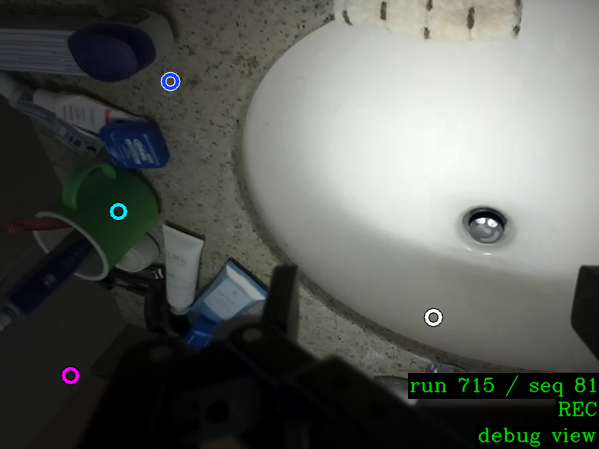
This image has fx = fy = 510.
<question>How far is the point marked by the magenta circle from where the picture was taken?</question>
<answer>Around 72.7 cm.</answer>
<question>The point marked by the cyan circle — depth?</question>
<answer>Around 48.9 cm.</answer>
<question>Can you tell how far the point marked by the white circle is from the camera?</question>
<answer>Around 52.2 cm.</answer>
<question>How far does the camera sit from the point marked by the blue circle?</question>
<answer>Around 42.6 cm.</answer>
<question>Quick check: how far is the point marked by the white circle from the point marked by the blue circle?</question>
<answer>Around 33.8 cm.</answer>
